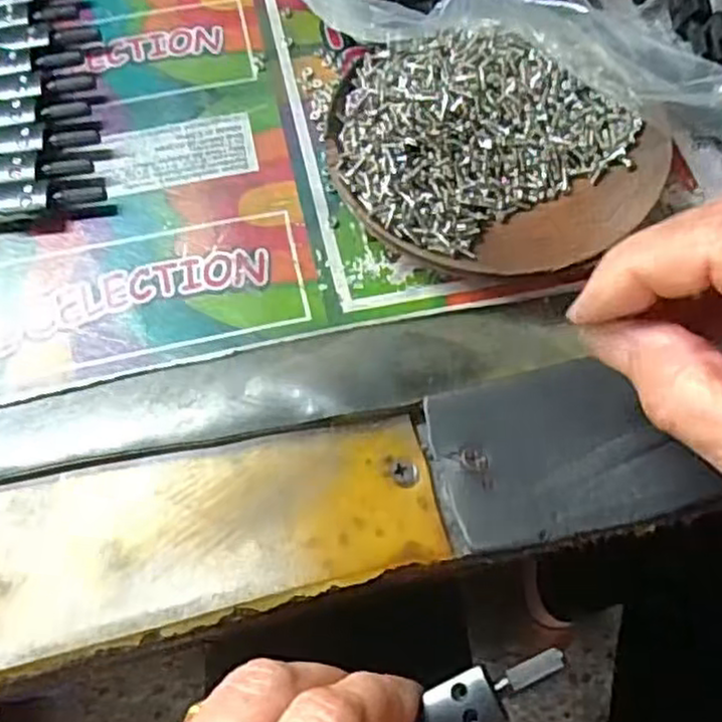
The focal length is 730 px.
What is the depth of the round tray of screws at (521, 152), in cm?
25.3
